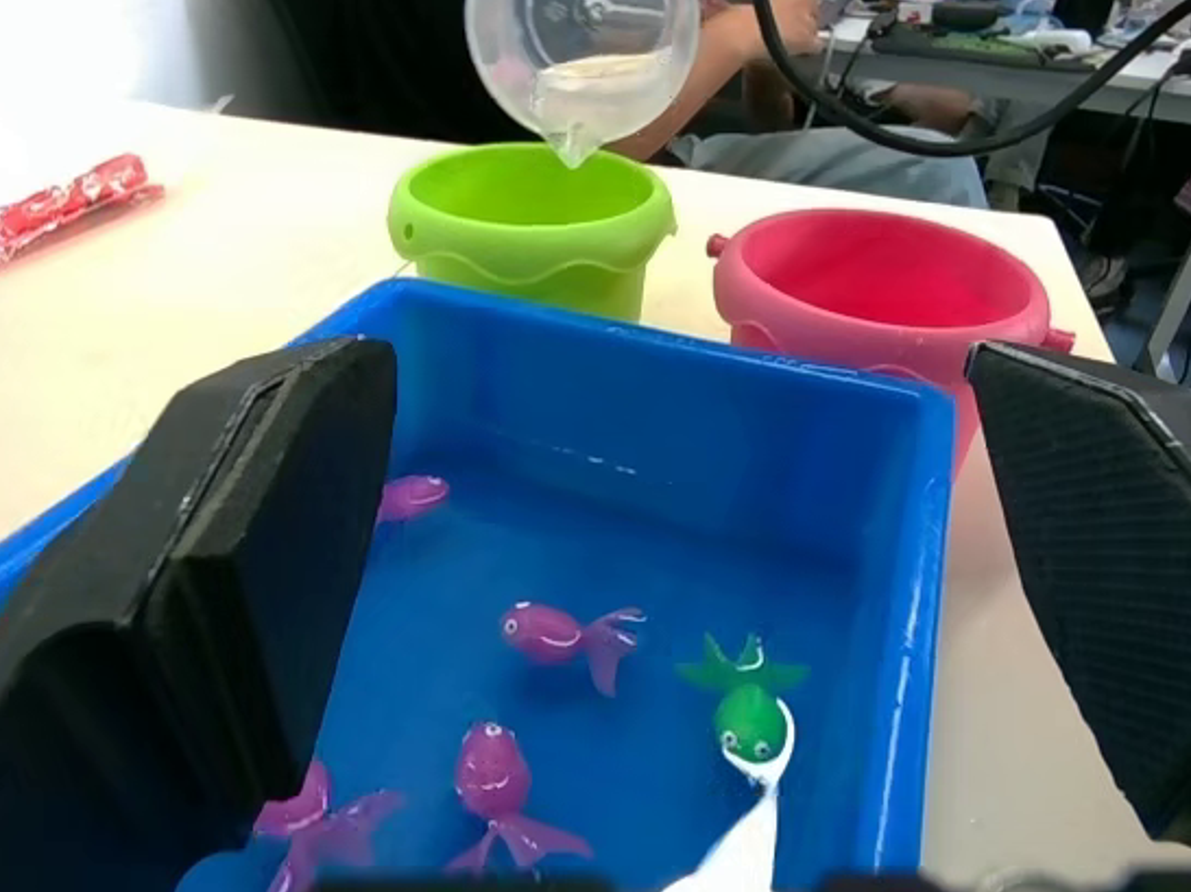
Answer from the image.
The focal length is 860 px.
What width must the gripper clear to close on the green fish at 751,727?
The green fish at 751,727: about 1.7 cm.

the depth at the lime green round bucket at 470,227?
The depth is 31.0 cm.

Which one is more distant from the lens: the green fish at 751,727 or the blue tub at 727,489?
the blue tub

